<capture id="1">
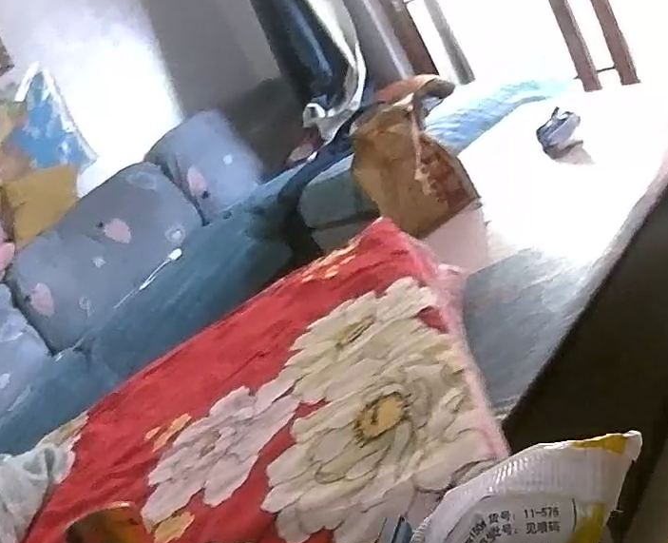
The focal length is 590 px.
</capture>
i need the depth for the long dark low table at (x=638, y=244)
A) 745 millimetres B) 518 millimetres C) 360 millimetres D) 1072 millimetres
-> A) 745 millimetres
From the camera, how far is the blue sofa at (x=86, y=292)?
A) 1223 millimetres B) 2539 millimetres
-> B) 2539 millimetres
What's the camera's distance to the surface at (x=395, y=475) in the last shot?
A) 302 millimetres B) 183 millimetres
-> A) 302 millimetres
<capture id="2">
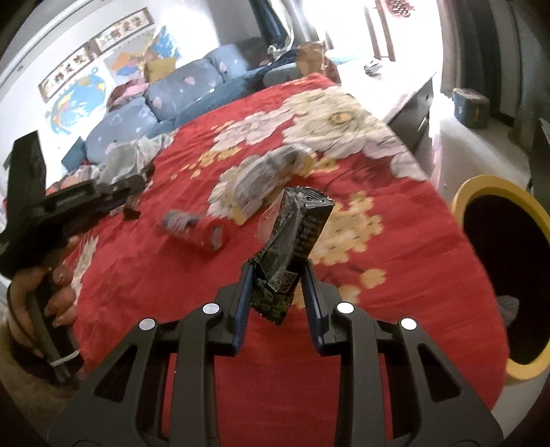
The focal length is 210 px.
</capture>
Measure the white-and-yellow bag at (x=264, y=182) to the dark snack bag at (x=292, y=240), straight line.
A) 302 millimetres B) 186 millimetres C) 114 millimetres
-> C) 114 millimetres
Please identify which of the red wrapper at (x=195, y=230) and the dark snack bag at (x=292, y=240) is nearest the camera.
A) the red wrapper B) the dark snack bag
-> B) the dark snack bag
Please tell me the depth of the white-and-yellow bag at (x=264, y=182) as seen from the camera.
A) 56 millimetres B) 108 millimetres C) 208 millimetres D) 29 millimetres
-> C) 208 millimetres
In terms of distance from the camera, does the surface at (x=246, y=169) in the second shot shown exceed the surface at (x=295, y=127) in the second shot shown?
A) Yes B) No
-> B) No
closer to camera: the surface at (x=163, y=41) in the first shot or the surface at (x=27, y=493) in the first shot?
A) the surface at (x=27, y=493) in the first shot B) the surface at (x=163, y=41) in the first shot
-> A) the surface at (x=27, y=493) in the first shot
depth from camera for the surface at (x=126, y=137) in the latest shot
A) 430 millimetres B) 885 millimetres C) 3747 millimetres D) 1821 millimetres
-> D) 1821 millimetres
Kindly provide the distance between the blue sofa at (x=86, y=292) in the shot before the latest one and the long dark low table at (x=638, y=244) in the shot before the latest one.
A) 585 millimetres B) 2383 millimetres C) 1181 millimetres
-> B) 2383 millimetres
